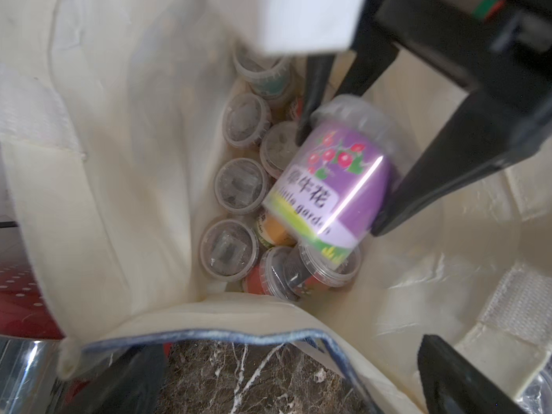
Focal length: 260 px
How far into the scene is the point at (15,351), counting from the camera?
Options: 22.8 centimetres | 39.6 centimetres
22.8 centimetres
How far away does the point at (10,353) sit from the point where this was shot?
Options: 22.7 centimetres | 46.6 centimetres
22.7 centimetres
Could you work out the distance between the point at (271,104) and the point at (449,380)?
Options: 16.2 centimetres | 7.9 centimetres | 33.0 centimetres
33.0 centimetres
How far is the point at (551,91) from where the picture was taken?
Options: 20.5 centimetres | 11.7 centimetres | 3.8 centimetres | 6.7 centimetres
6.7 centimetres
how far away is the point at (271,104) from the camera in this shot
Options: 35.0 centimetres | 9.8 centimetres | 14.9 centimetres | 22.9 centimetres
35.0 centimetres
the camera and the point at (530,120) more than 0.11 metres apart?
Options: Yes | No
No
